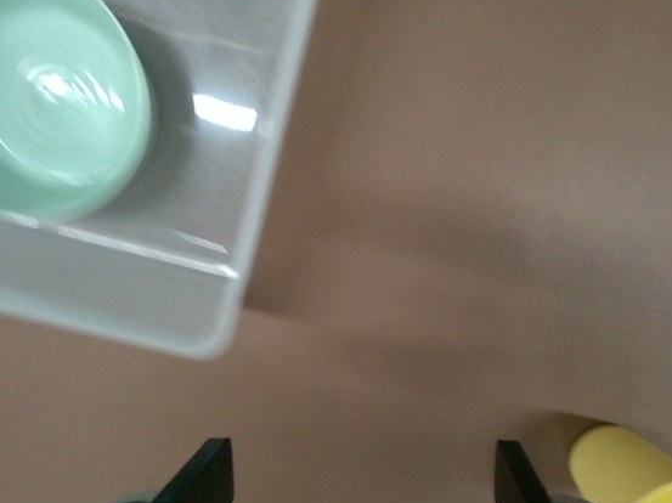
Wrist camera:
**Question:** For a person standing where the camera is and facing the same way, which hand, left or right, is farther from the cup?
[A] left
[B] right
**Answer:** A

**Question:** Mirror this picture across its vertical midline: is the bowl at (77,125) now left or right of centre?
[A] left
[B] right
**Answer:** B

